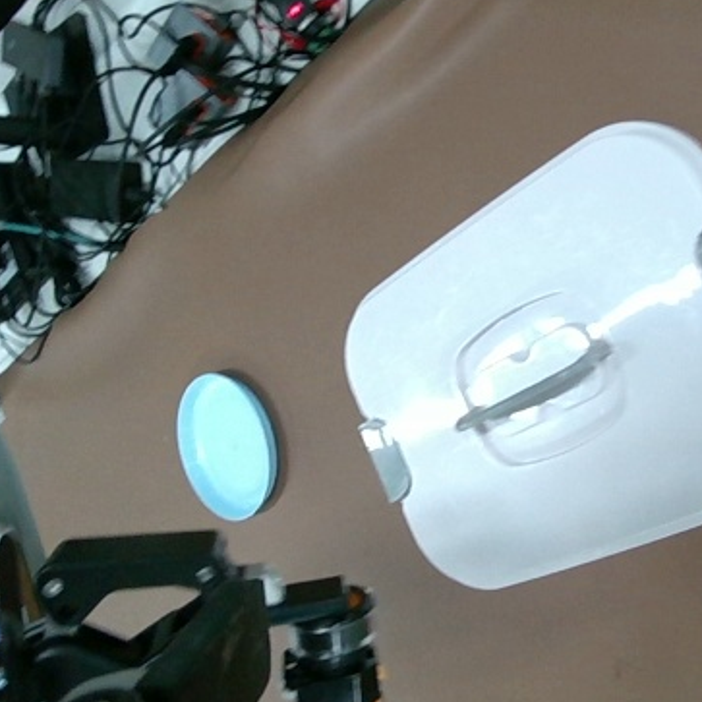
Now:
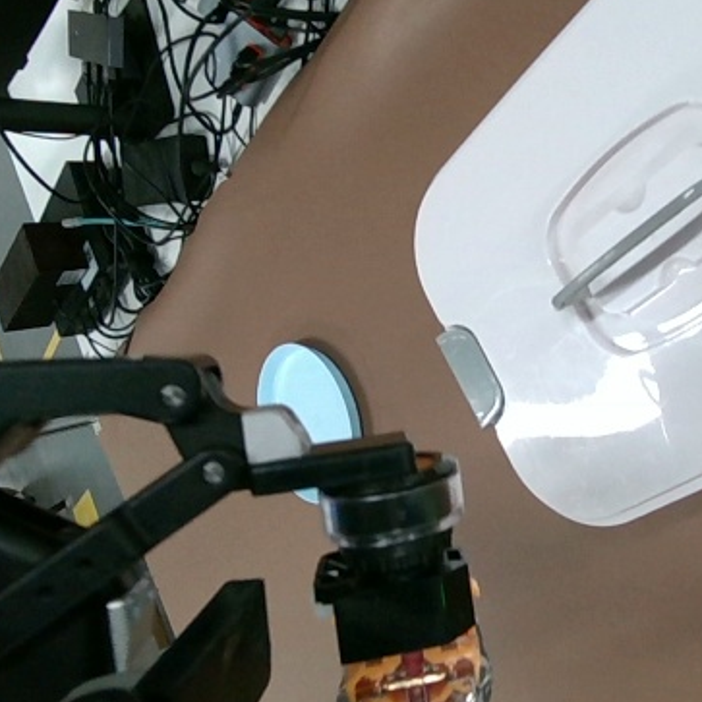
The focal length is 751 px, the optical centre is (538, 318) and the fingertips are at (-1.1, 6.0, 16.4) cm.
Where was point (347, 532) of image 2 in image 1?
[305, 648]
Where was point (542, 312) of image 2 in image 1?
[447, 423]
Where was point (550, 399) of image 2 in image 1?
[447, 489]
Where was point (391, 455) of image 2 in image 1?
[334, 602]
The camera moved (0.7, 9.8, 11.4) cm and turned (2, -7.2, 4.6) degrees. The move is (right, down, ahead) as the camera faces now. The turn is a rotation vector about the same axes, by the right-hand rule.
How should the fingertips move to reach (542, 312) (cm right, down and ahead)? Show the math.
Match in image 1: (447, 423)
Lens distortion: small
Without the rotation = (447, 423) rotated by (-2, 7.2, -4.6) degrees = (551, 452)
Parallax in y = 452 - 312 = 140 px
Pixels from centre = 452 - 318 = 134 px
Depth = (focal length * move down - pixels from centre * move ahead) / parallax = (751 * 9.8 - 134 * 11.4) / 140 = (7359.8 - 1527.6) / 140 = 5832.2 / 140 = 41.7 cm
Right of the camera = (x - centre x) * depth / focal length = (542 - 538) * 41.7 / 751 = 0.2 cm
Down from the camera = (y - centre y) * depth / focal length = (312 - 318) * 41.7 / 751 = -0.3 cm
From the fingertips = (right, down, depth) - fingertips = (0.2, -0.3, 41.7) - (-1.1, 6.0, 16.4) = (1.3, -6.3, 25.3) cm
Would closing now pinch that exact spot? no
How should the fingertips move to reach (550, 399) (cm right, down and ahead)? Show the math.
Match in image 1: (447, 489)
Lens distortion: small
Without the rotation = (447, 489) rotated by (-2, 7.2, -4.6) degrees = (556, 519)
Parallax in y = 519 - 399 = 120 px
Pixels from centre = 519 - 318 = 201 px
Depth = (focal length * move down - pixels from centre * move ahead) / parallax = (751 * 9.8 - 201 * 11.4) / 120 = (7359.8 - 2291.4) / 120 = 5068.4 / 120 = 42.2 cm
Right of the camera = (x - centre x) * depth / focal length = (550 - 538) * 42.2 / 751 = 0.7 cm
Down from the camera = (y - centre y) * depth / focal length = (399 - 318) * 42.2 / 751 = 4.6 cm
From the fingertips = (right, down, depth) - fingertips = (0.7, 4.6, 42.2) - (-1.1, 6.0, 16.4) = (1.8, -1.4, 25.8) cm
Would closing now pinch that exact spot? no
